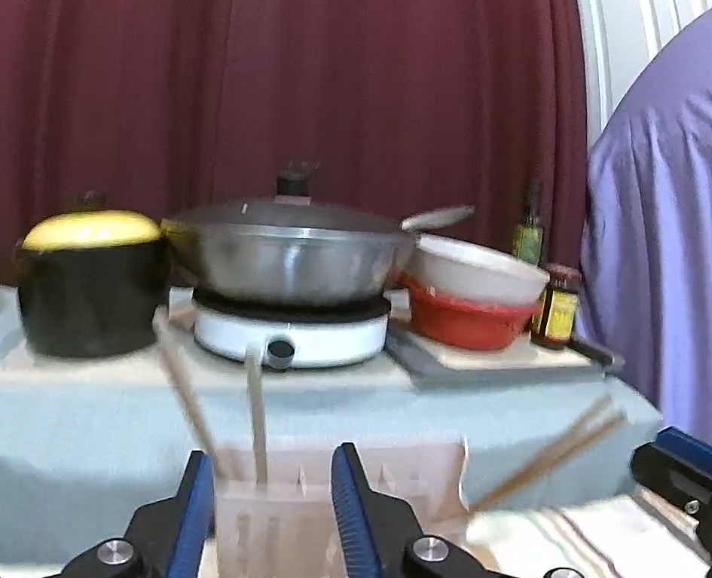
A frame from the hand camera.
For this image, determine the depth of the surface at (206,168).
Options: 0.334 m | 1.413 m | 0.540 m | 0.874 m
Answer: 0.874 m
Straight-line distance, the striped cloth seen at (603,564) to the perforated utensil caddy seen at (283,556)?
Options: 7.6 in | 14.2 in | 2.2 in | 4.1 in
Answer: 14.2 in
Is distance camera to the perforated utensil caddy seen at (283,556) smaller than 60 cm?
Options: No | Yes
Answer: Yes
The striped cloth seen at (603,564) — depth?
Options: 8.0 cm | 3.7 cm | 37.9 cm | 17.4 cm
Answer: 37.9 cm
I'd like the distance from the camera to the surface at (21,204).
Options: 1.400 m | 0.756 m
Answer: 0.756 m
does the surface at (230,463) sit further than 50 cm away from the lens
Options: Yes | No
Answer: No
